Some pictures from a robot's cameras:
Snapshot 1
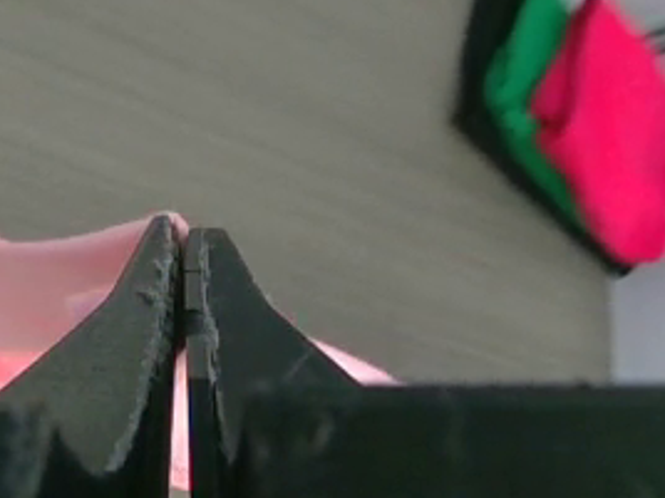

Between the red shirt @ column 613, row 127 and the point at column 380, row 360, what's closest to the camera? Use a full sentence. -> Between the red shirt @ column 613, row 127 and the point at column 380, row 360, the one closer to the camera is the point at column 380, row 360.
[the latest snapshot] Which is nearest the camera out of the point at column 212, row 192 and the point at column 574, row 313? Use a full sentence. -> From the camera's viewpoint, the closer of the point at column 212, row 192 and the point at column 574, row 313 is the point at column 212, row 192.
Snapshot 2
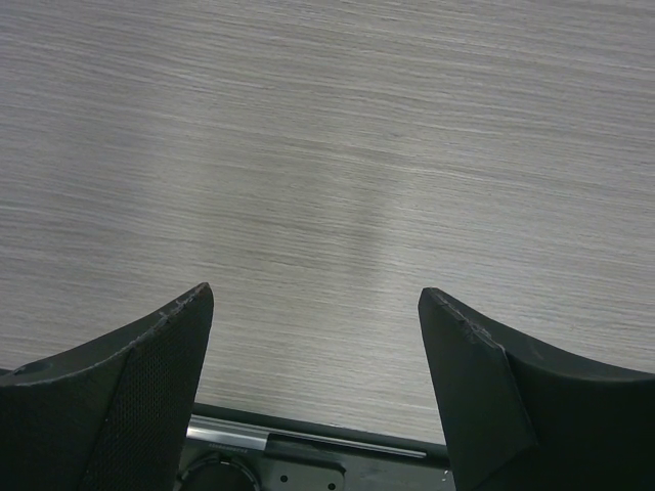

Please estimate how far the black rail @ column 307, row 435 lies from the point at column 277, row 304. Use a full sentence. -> The vector from the black rail @ column 307, row 435 to the point at column 277, row 304 has a length of 11.5 cm.
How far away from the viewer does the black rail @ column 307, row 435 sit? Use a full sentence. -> The scene depth at the black rail @ column 307, row 435 is 33.9 cm.
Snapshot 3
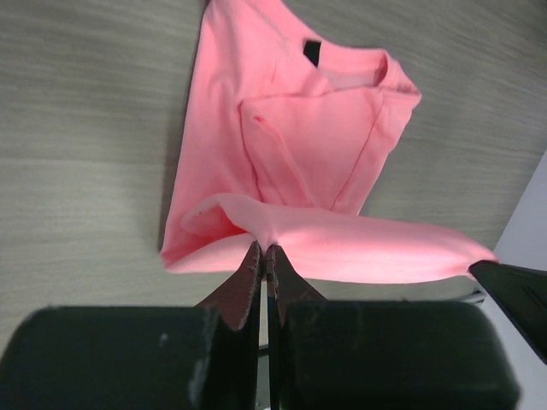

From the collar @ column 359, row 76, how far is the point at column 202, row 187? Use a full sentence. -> A string stretched from the collar @ column 359, row 76 to the point at column 202, row 187 would measure 18.0 cm.
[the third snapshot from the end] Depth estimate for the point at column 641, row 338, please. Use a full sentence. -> The depth of the point at column 641, row 338 is 108.1 cm.
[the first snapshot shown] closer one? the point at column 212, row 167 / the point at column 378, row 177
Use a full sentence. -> The nearer to the camera, of the point at column 212, row 167 and the point at column 378, row 177, is the point at column 212, row 167.
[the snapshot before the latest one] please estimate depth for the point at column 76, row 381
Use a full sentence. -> Along the camera's viewing axis, the point at column 76, row 381 is 6.7 cm out.
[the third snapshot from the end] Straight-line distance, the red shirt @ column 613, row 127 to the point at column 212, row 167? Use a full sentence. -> The point at column 212, row 167 lies at a distance from the red shirt @ column 613, row 127 of about 41.6 cm.
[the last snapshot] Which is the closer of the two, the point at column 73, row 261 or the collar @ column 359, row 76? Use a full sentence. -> Depth-wise, of the point at column 73, row 261 and the collar @ column 359, row 76, the nearer is the point at column 73, row 261.
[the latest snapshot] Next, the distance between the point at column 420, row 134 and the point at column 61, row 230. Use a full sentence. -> The point at column 420, row 134 and the point at column 61, row 230 are 38.1 cm apart.
